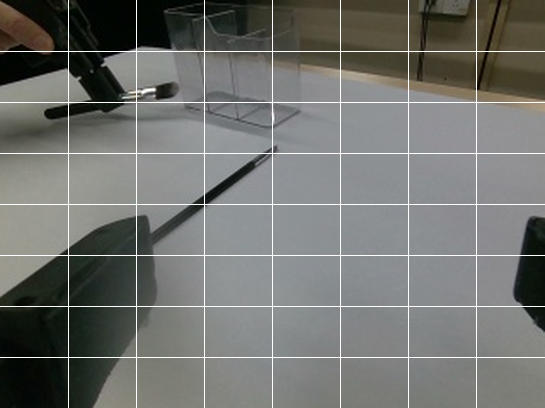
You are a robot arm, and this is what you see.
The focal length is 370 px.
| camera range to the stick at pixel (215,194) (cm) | 27.9 |
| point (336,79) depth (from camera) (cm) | 48.1 |
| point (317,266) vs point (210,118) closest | point (317,266) |
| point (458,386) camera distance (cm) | 14.9 |
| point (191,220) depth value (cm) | 25.7 |
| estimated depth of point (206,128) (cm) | 37.8 |
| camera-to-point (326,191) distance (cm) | 27.4 |
